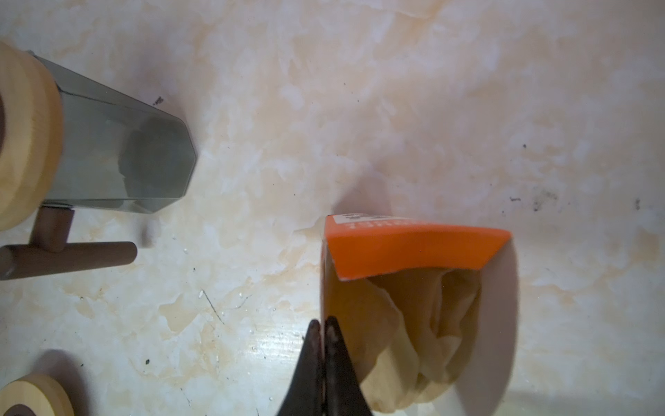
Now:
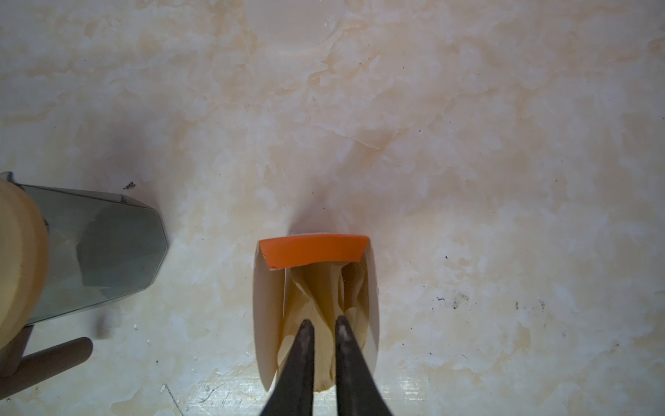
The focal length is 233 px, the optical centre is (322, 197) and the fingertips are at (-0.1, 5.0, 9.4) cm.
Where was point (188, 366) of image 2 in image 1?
[223, 273]
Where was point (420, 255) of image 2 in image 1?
[486, 145]
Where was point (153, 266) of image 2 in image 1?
[184, 176]
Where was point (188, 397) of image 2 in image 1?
[224, 303]
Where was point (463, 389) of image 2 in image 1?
[545, 310]
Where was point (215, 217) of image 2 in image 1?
[239, 123]
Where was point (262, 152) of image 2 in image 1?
[285, 45]
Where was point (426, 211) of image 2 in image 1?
[495, 89]
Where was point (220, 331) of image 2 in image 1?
[250, 240]
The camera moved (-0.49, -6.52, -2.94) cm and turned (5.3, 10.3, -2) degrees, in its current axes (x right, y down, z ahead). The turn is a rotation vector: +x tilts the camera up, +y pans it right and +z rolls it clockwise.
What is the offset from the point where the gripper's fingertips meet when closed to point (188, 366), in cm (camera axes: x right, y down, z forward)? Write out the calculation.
Match in image 1: (223, 273)
Lens distortion: small, but non-square pixels can throw off triangulation
Depth by eye ≈ 21.1 cm
Right of the camera ≈ -12.1 cm
Down from the camera ≈ 14.3 cm
From the fingertips = (right, down, depth) - fingertips = (-12.1, 14.3, 21.1) - (-0.1, 5.0, 9.4) = (-12.0, 9.3, 11.7) cm
Would closing now pinch that exact spot? no
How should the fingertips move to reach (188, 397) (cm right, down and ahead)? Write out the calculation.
Match in image 1: (224, 303)
Lens distortion: small, but non-square pixels can throw off triangulation
Depth by eye ≈ 20.8 cm
Right of the camera ≈ -12.0 cm
Down from the camera ≈ 16.8 cm
From the fingertips = (right, down, depth) - fingertips = (-12.0, 16.8, 20.8) - (-0.1, 5.0, 9.4) = (-11.9, 11.8, 11.4) cm
Would closing now pinch that exact spot? no
